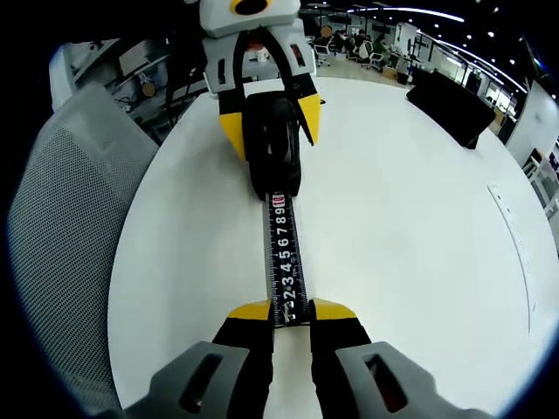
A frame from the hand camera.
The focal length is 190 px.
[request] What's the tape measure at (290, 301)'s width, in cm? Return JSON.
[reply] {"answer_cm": 2.3}
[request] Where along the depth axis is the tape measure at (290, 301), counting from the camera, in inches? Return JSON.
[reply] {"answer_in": 4.6}
